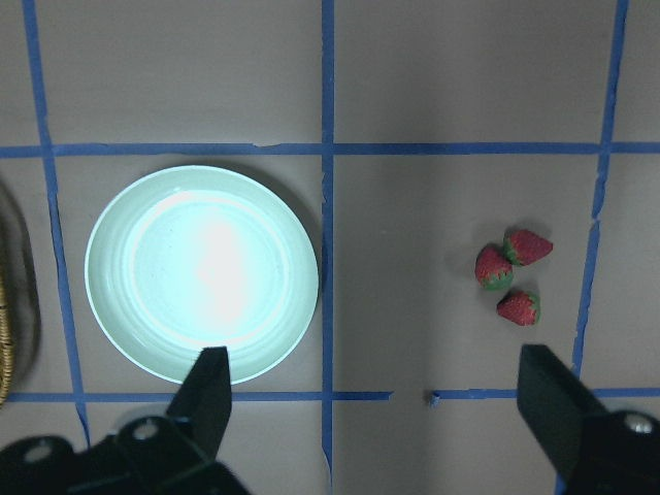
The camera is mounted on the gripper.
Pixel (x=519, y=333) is 0 millimetres above the table.
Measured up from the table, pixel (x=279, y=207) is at 16 millimetres.
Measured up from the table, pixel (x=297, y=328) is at 18 millimetres.
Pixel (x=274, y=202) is 16 millimetres above the table.
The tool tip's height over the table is 272 millimetres.
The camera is 417 millimetres above the table.
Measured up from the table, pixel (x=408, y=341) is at 0 millimetres.
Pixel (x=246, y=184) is 16 millimetres above the table.
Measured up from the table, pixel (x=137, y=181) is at 17 millimetres.
